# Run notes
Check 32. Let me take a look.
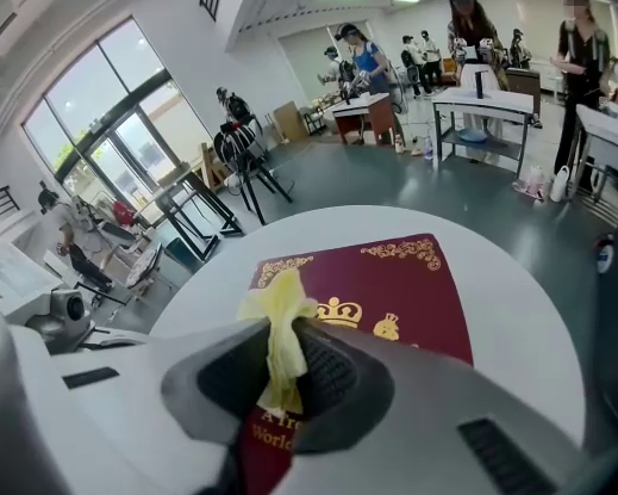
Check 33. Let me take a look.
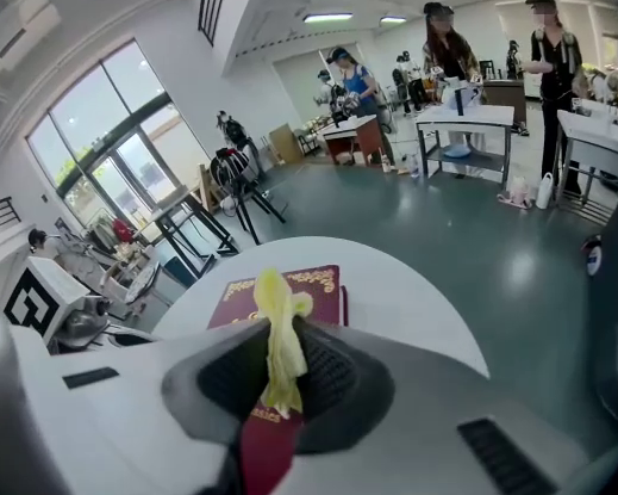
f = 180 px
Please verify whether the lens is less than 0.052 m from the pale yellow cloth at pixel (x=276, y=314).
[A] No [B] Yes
[A]
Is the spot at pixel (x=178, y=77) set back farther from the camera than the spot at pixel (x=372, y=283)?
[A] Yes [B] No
[A]
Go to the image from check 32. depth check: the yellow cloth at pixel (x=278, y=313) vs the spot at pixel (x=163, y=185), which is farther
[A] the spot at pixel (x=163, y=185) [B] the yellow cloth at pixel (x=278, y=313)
[A]
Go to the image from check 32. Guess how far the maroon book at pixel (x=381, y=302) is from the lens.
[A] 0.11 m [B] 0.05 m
[A]
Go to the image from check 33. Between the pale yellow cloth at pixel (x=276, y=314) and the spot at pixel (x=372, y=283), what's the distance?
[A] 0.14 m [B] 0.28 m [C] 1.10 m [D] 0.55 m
[A]
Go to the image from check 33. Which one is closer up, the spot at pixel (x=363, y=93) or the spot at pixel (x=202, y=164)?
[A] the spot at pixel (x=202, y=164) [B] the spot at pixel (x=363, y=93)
[B]
